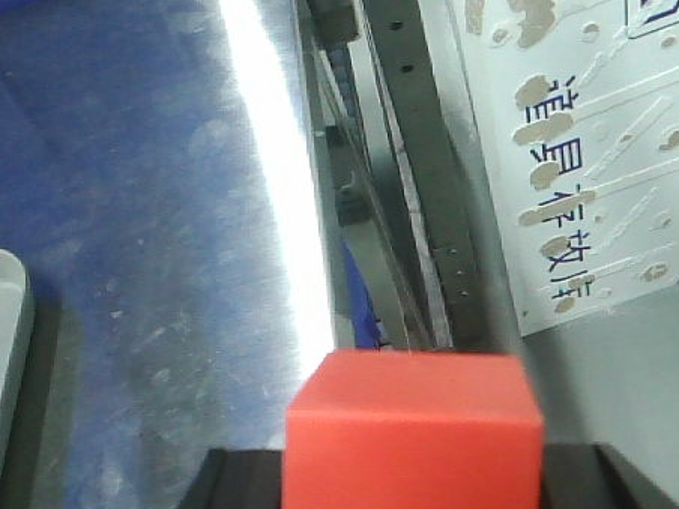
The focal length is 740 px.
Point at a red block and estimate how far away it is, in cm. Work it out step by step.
Position in the image: (413, 449)
Edges: (284, 494), (537, 508)
Size in the image = √((537 − 284)² + (508 − 494)²) = 253 px
Physical size ≈ 3.1 cm
Distance from the camera = focal length × physical size / size in the image = 740 × 3.1 / 253 = 9.1 cm
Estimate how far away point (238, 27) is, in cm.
44.1
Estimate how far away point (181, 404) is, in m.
0.295
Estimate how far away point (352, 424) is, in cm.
9.0
